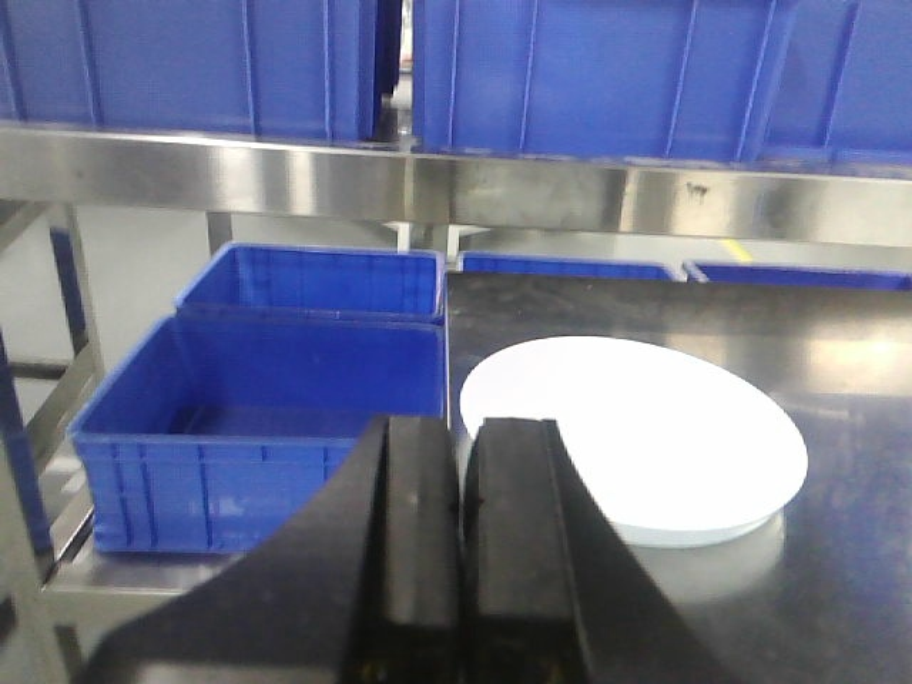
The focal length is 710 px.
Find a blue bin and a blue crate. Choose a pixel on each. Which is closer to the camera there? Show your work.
Blue bin: at (277, 281), depth ≈ 140.2 cm
Blue crate: at (670, 79), depth ≈ 63.2 cm
Compare the depths: 63.2 < 140.2
Answer: blue crate
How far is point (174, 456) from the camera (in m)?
0.79
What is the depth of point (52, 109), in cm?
61.1
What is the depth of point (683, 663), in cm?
6.4
